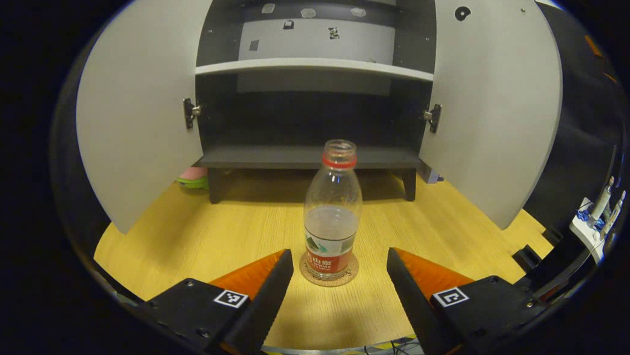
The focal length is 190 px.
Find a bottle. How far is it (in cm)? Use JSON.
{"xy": [332, 199], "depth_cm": 16.8}
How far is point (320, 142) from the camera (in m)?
0.419
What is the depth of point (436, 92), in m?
0.311
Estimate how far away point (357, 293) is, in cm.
22.1
